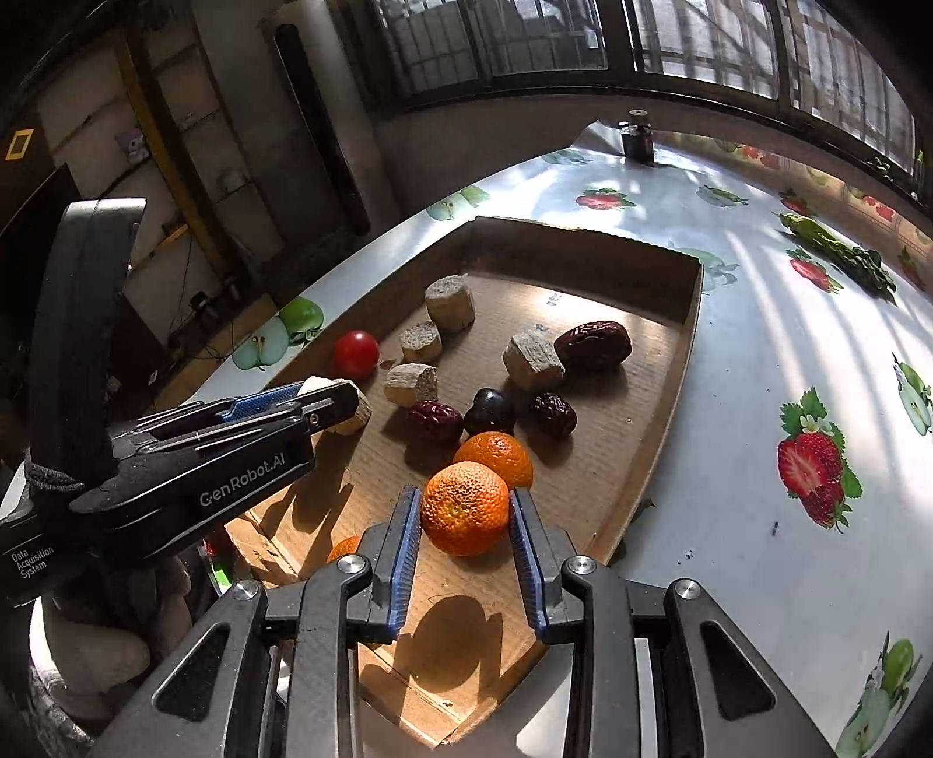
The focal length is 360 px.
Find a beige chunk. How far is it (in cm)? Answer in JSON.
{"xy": [532, 364], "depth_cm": 17.8}
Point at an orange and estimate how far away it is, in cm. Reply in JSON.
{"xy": [465, 506], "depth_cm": 11.0}
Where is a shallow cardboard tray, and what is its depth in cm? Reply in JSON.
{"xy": [465, 648], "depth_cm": 12.4}
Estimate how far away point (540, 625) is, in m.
0.065
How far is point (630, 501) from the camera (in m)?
0.122
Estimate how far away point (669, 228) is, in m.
0.295
